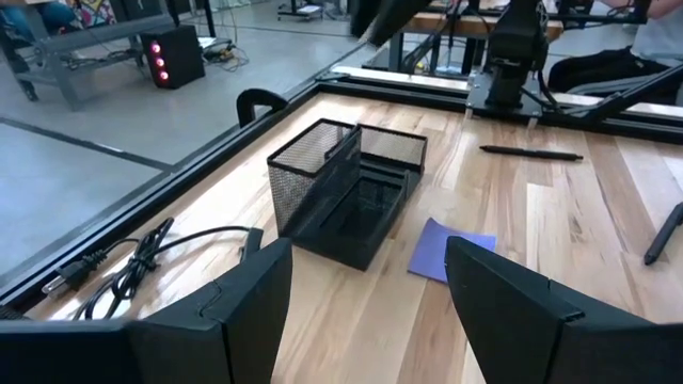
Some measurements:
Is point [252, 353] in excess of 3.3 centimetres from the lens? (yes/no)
Yes
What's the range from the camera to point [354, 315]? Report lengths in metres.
0.310 metres
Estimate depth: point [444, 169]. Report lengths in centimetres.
49.6 centimetres
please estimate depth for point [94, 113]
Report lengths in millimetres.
2799 millimetres
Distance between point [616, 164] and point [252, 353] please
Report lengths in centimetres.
60.3 centimetres
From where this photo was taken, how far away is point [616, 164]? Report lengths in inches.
19.6 inches
